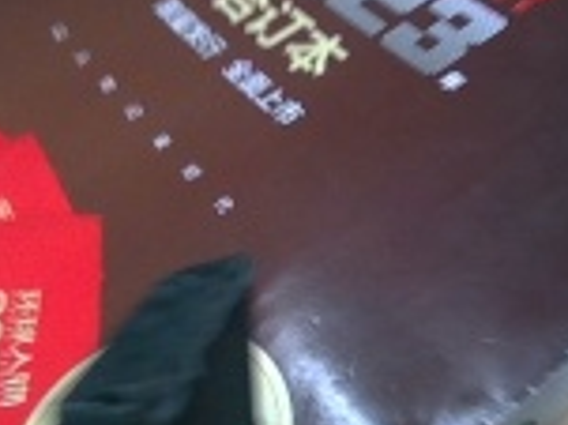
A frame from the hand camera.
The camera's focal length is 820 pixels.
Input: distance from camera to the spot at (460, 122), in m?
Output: 0.155 m
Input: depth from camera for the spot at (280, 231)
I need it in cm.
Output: 14.8 cm
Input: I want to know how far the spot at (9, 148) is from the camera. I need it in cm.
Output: 18.2 cm
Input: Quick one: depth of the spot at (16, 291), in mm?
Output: 155 mm
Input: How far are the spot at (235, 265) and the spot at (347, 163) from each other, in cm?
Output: 6.2 cm
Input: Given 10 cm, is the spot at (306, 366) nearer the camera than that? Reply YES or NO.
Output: NO
